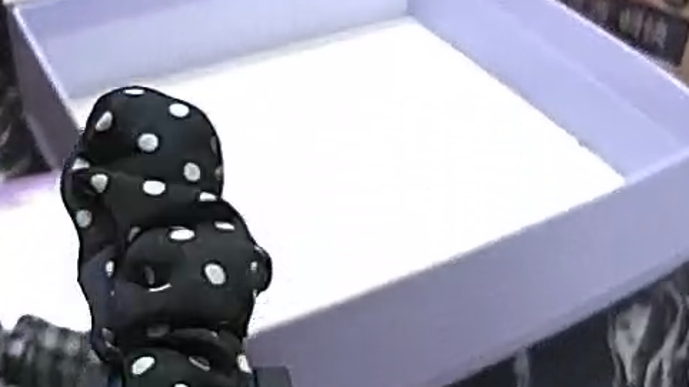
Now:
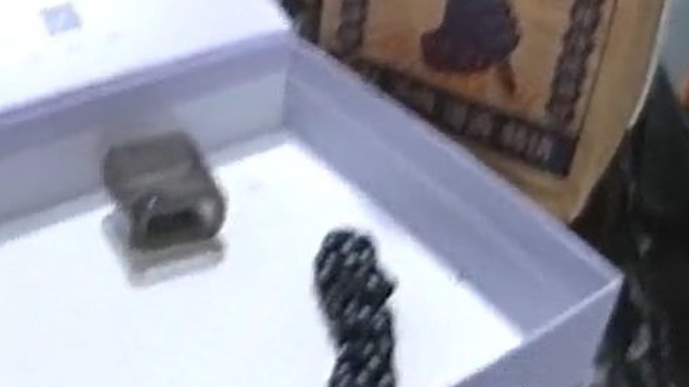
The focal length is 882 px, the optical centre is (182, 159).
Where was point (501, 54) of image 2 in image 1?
out of view
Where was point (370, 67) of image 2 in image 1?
out of view
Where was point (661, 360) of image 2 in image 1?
out of view
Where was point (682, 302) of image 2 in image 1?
out of view
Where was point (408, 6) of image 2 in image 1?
out of view
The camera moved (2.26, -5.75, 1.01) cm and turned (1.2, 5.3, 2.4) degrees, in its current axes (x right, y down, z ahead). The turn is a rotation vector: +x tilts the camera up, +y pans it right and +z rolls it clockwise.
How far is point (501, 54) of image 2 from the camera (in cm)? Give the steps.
Same point in image 1: out of view, so can't triangulate
Depth by eye ≈ 38.6 cm
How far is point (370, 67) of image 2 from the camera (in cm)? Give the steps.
Same point in image 1: out of view, so can't triangulate
Depth by eye ≈ 43.7 cm
